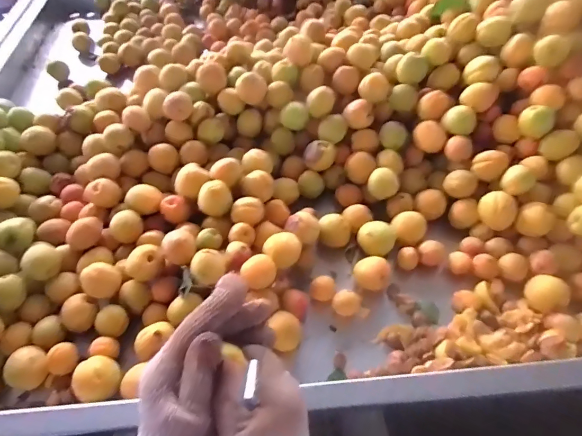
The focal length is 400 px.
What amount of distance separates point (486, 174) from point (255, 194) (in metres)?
0.324

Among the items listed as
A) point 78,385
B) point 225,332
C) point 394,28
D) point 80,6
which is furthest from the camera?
point 80,6

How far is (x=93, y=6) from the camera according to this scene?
100.8 centimetres

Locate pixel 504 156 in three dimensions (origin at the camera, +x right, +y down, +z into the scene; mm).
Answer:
(292, -84, 549)

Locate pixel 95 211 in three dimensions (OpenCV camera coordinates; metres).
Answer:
(-0.282, -0.010, 0.579)

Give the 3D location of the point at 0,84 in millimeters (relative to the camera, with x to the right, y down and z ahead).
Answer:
(-587, -270, 814)

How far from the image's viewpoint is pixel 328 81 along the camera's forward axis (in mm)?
666

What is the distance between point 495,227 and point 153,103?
54.4 cm

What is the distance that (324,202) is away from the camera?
633 millimetres

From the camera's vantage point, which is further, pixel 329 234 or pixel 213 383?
pixel 329 234

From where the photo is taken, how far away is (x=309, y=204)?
63.0cm

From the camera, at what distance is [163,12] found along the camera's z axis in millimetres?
938

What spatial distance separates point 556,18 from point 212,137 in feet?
1.769

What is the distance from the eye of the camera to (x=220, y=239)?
538mm

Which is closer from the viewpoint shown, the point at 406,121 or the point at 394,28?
the point at 406,121

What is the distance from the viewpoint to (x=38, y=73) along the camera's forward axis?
2.895 feet

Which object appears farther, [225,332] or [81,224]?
[81,224]

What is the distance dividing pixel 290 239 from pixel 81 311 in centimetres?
26.1

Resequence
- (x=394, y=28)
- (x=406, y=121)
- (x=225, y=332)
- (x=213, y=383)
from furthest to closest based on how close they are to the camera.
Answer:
(x=394, y=28)
(x=406, y=121)
(x=225, y=332)
(x=213, y=383)

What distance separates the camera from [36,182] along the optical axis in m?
0.625

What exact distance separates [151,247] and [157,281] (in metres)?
0.044

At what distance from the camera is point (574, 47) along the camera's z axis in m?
0.569

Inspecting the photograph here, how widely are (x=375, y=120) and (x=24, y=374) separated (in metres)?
0.574
